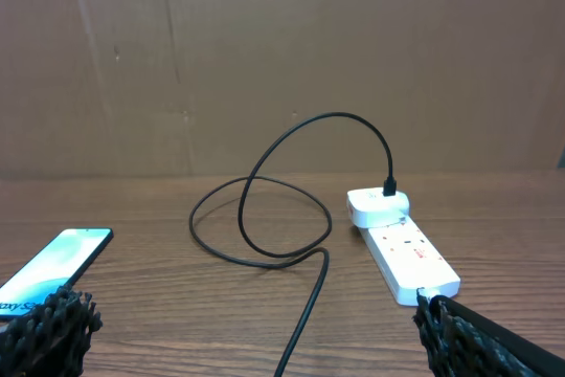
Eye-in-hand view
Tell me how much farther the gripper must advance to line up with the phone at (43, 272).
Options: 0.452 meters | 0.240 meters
0.240 meters
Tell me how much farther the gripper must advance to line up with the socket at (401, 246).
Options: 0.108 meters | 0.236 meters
0.236 meters
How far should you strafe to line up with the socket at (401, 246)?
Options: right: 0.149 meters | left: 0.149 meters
right: 0.149 meters
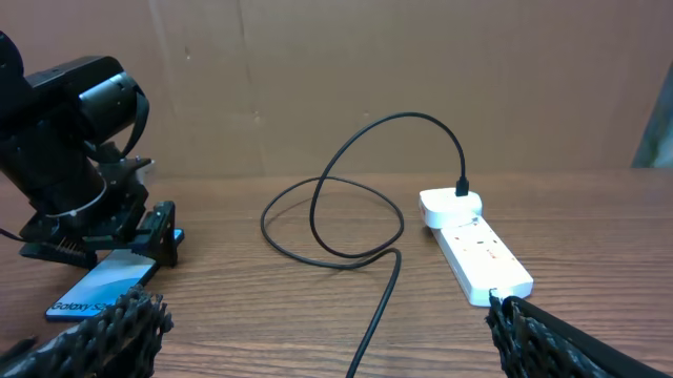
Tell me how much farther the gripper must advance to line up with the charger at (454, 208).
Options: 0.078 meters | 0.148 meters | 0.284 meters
0.284 meters
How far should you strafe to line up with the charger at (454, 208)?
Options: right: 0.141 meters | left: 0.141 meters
right: 0.141 meters
